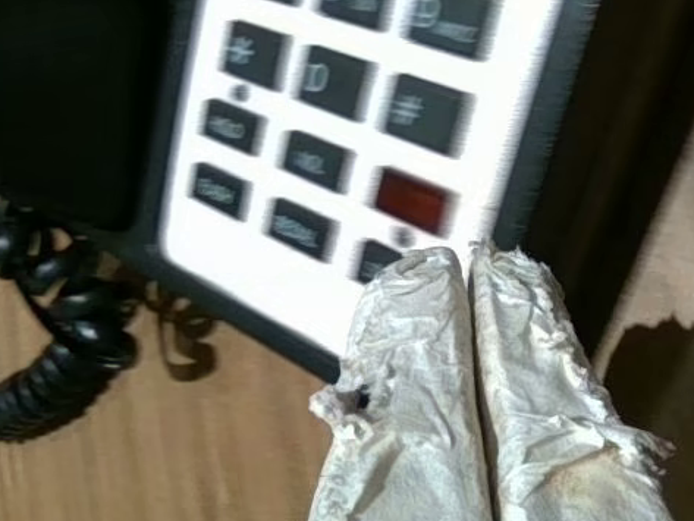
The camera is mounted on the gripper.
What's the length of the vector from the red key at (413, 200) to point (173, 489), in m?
0.117 meters
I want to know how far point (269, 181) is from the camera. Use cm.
17.2 centimeters
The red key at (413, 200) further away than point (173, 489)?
No
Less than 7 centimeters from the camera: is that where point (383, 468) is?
No
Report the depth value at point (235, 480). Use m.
0.219 meters
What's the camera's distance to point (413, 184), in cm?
15.1 centimeters
